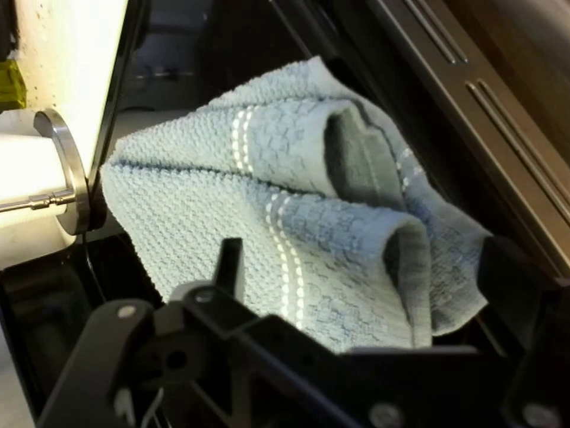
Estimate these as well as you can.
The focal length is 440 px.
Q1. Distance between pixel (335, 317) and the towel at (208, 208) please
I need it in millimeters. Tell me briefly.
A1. Estimated: 91mm.

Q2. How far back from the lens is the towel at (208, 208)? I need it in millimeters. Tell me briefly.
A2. It's roughly 241mm from the lens.

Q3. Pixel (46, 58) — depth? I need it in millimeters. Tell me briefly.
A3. Somewhere near 525mm.

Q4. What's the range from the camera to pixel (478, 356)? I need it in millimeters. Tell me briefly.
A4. 97mm.

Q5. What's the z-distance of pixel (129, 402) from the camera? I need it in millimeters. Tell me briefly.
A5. It's 85mm away.

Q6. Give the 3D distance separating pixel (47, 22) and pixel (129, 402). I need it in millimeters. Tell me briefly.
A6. roughly 526mm

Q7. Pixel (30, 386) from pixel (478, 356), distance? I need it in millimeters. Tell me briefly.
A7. I get 566mm.

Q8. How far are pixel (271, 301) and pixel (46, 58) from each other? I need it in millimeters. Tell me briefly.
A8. 464mm

